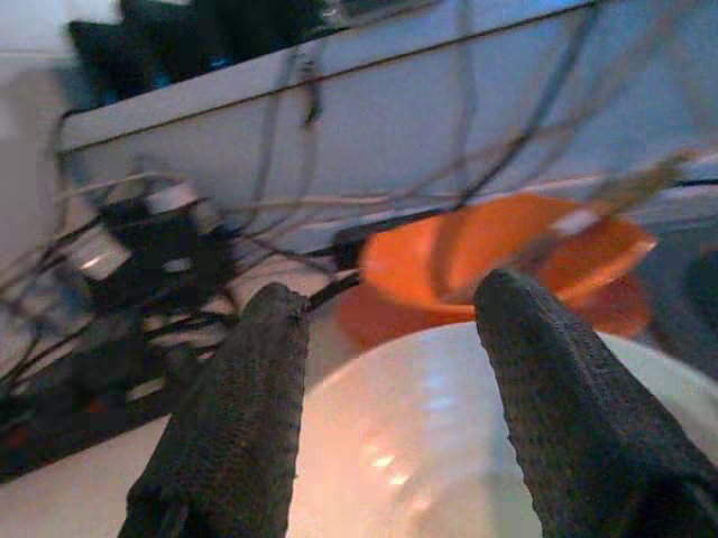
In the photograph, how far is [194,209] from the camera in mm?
506

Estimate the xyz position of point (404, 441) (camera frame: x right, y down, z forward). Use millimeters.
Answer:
(19, 77, 211)

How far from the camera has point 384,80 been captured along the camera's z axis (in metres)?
0.445

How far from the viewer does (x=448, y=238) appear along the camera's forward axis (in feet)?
1.287

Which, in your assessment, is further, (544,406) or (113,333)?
(113,333)

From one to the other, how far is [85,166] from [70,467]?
401 mm

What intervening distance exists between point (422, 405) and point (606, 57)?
36.4 cm

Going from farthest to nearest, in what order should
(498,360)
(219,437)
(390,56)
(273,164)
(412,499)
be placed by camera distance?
(273,164), (390,56), (412,499), (498,360), (219,437)

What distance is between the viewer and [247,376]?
0.070 m

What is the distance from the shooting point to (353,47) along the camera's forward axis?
43.4 centimetres

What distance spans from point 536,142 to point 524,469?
0.422 m

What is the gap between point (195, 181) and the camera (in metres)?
0.554

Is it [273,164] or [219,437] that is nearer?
[219,437]

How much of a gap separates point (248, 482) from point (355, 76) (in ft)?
1.481

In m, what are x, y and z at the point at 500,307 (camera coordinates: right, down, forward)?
(0.028, 0.007, 0.092)

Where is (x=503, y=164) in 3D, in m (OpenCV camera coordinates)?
(0.142, -0.113, 0.455)

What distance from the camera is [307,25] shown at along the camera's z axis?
0.430m

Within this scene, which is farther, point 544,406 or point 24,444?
point 24,444

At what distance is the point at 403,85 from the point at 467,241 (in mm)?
175

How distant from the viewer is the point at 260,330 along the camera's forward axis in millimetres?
81

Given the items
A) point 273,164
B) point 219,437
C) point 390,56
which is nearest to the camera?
point 219,437

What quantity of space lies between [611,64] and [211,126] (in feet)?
1.360

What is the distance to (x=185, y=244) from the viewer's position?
49.6cm
